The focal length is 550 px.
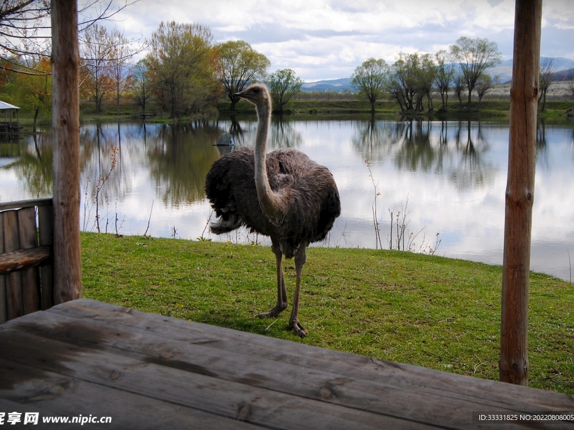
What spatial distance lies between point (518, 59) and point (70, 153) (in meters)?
3.51

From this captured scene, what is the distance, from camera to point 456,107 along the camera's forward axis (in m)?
77.7

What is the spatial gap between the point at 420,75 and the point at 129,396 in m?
82.3

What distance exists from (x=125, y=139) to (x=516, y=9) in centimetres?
3771

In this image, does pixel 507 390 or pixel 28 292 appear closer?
pixel 507 390

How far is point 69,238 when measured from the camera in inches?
181

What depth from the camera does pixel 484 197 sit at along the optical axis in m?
20.0

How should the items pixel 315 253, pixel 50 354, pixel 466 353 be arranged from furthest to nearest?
pixel 315 253 > pixel 466 353 > pixel 50 354

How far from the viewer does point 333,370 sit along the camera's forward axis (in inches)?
107

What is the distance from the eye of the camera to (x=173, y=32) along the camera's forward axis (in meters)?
56.2

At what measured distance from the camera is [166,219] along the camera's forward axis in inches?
623

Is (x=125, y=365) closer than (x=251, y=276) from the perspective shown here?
Yes

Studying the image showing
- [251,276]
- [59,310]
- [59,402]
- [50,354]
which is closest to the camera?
[59,402]

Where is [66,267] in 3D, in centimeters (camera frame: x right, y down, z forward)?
(-184, 44, 460)

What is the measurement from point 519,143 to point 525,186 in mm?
296

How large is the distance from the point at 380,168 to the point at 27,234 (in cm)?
2250

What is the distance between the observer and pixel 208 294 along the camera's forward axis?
7328mm

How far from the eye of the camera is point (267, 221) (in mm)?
5854

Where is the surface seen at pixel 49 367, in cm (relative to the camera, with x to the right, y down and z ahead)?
(-118, 76, 274)

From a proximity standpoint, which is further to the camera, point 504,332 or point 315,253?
point 315,253

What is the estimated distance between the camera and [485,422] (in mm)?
2300

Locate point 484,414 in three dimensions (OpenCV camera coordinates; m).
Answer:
(0.86, 0.87, 2.35)

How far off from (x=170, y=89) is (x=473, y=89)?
43569 millimetres
